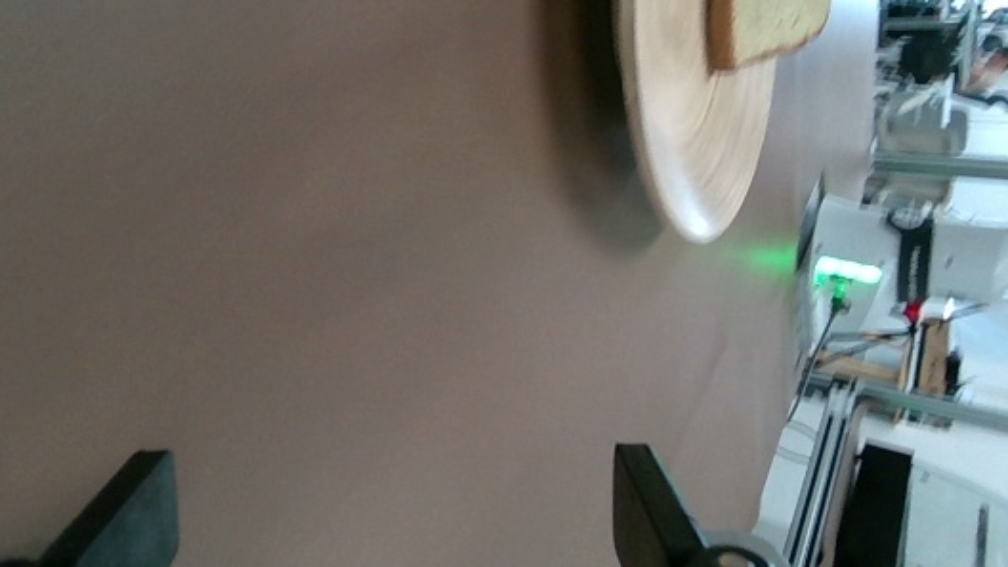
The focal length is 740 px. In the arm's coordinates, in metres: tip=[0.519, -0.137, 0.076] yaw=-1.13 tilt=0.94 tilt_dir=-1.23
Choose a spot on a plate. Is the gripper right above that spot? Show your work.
Plate: at (699, 121)
Where the gripper would land: (180, 375)
Gap right in the picture ≈ 0.387 m
Gap up in the picture ≈ 0.042 m
Picture right, in the arm's axes = (cos(yaw), sin(yaw)) = (cos(-1.13), sin(-1.13)) = (0.427, -0.904)
Picture up, in the arm's axes = (-sin(yaw), cos(yaw)) = (0.904, 0.427)
Move = gap right × picture right + gap up × picture up = 0.387 × (0.427, -0.904) + 0.042 × (0.904, 0.427) = (0.203, -0.332) m
Goal = tip + move = (0.519, -0.137) + (0.203, -0.332) = (0.722, -0.469) m
Distance to move = √(0.203² + (-0.332)²) = 0.389 m
Lined up (within 0.02 m)? 0.389 ≥ 0.02, so no
